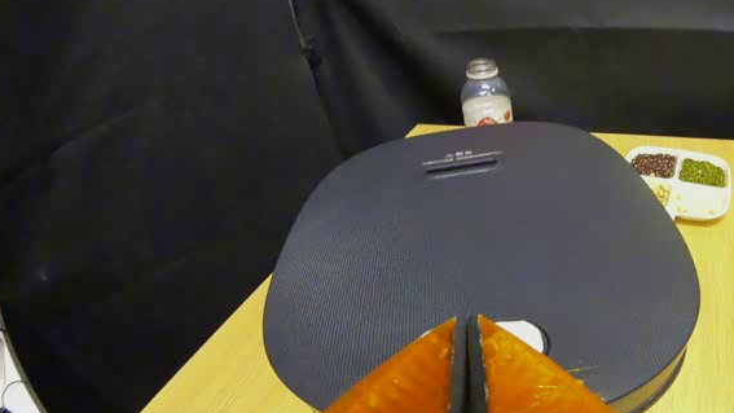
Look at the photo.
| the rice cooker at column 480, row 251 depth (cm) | 18.0 |
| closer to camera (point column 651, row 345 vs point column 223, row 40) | point column 651, row 345 |
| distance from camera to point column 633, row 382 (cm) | 11.1 |
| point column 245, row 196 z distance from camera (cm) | 86.8 |
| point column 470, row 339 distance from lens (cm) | 12.9 |
